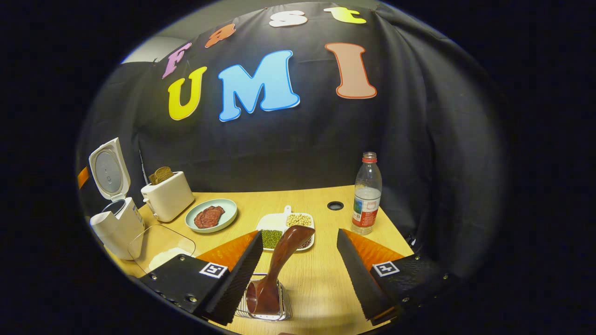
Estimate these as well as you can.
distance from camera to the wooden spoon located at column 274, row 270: 13.0 centimetres.
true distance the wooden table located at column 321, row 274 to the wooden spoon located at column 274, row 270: 15.6 centimetres.
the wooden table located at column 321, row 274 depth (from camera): 22.1 centimetres.
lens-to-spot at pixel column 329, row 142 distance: 49.5 centimetres.
